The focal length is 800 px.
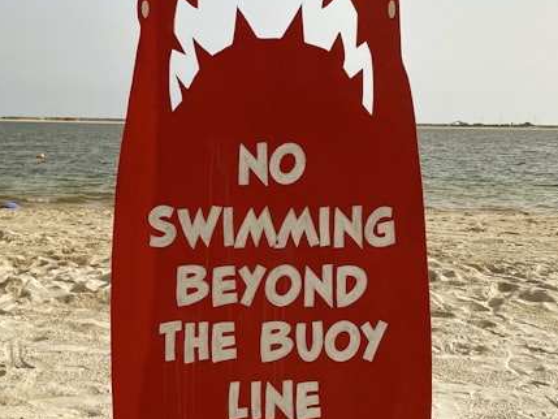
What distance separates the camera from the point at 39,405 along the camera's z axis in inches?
164

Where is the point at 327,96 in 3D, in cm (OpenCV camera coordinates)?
(13, -32, 226)

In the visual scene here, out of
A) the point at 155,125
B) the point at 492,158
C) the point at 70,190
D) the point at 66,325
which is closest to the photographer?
the point at 155,125

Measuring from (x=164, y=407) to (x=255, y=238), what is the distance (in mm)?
545

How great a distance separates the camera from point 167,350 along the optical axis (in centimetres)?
227

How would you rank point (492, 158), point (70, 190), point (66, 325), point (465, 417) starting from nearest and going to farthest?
point (465, 417) < point (66, 325) < point (70, 190) < point (492, 158)

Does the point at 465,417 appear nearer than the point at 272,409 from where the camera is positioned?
No

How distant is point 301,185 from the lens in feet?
7.40

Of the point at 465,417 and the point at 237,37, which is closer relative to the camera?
the point at 237,37

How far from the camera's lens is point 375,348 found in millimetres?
2307

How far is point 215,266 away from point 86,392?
2.46 meters

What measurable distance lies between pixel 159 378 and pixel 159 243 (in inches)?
14.9

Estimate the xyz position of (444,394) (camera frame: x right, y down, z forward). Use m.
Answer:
(0.91, 1.02, 4.49)

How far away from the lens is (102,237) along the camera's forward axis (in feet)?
34.1

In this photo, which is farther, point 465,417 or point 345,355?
point 465,417

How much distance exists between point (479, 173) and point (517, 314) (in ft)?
97.9

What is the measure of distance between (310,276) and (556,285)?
5.62 m

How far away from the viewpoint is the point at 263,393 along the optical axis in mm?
2298

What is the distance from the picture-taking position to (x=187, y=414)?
7.49 ft

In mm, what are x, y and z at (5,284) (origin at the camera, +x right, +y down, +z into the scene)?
(-2366, 644, 6872)

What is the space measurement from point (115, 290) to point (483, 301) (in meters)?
4.99

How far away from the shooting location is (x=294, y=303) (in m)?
2.28

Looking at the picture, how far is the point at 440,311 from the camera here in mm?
6318
